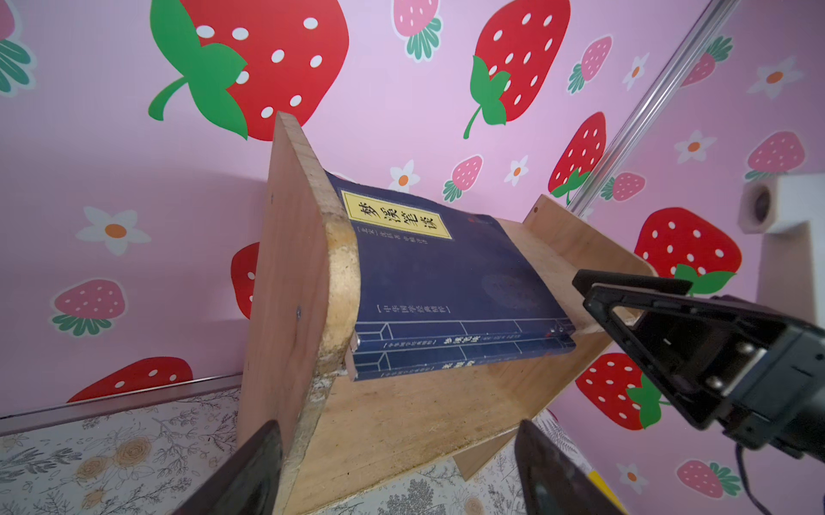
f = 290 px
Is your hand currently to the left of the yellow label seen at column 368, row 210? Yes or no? no
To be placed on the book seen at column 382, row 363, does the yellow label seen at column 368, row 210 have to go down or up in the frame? down
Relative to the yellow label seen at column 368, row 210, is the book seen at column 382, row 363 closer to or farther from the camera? closer
